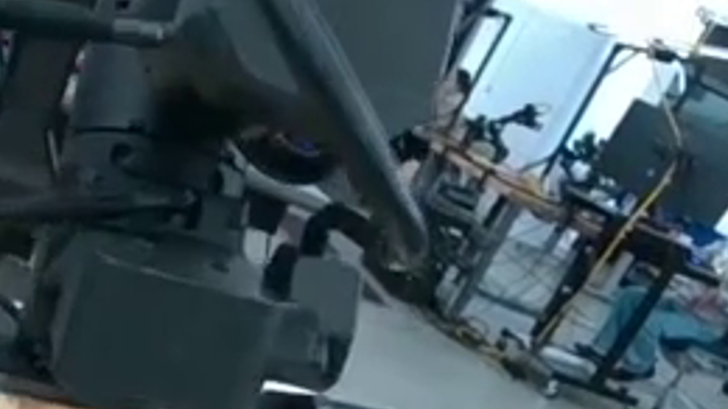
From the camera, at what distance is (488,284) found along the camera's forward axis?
16.839ft

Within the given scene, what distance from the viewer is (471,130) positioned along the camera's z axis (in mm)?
5122

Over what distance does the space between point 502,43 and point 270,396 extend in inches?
205.73

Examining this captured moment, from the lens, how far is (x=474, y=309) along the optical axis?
5.038m

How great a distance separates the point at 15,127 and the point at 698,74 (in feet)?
16.413

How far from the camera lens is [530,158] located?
5357 mm

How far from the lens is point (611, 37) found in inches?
206.12

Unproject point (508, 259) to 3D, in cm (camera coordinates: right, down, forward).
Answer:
(73.7, 30.8, 515.0)

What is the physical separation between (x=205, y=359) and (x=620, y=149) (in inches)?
183.51

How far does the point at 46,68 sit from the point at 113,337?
36.5 cm

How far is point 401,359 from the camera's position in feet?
13.180

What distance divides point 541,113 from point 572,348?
4.206 feet

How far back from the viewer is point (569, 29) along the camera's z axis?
530.9 cm

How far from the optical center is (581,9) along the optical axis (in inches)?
207.94

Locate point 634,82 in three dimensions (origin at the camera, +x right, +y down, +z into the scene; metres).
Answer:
(1.343, -0.602, 5.232)

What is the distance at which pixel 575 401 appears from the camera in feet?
15.083

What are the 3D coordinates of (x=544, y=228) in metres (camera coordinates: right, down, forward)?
(0.912, 0.144, 5.129)
